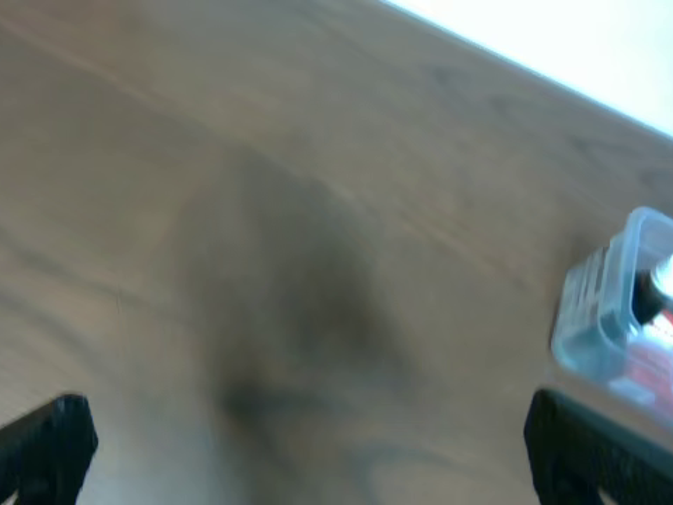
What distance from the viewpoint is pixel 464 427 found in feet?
1.193

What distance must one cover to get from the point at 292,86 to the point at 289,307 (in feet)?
0.888

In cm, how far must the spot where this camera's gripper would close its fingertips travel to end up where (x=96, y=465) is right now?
25.7

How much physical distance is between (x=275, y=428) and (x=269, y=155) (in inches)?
10.20

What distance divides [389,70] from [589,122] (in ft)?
0.903

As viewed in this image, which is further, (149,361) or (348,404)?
(348,404)

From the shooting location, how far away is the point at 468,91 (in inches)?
23.16

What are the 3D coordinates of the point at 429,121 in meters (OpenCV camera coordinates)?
(0.107, -0.153, 0.541)

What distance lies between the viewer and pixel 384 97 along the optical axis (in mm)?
541

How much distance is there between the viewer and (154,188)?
39.6cm

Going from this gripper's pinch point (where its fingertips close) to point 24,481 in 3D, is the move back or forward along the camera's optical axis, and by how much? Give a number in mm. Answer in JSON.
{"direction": "back", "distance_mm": 24}

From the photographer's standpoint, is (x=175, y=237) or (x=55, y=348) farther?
(x=175, y=237)

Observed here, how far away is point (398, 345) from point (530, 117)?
37.9cm

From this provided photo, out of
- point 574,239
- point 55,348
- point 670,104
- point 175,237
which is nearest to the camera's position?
point 55,348

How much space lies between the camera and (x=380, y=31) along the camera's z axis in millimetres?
607

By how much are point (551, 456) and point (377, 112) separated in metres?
0.479

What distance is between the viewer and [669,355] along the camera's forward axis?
334mm

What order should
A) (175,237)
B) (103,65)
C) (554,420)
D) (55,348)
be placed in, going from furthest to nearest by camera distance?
(103,65), (175,237), (55,348), (554,420)

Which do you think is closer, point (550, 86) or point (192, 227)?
point (192, 227)

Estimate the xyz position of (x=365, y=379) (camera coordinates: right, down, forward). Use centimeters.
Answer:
(2.2, 10.0, 36.1)

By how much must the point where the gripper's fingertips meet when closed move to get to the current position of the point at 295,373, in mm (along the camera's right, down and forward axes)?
(-24, 59, 252)

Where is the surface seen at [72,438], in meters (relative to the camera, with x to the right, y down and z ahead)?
(-0.051, 0.036, 0.084)

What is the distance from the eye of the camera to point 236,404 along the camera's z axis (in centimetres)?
32.4

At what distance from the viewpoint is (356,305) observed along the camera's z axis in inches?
15.42

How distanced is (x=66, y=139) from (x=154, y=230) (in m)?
0.129

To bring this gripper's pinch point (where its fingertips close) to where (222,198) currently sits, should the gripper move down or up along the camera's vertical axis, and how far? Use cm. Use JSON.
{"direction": "up", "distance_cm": 8.3}

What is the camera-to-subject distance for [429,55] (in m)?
0.606
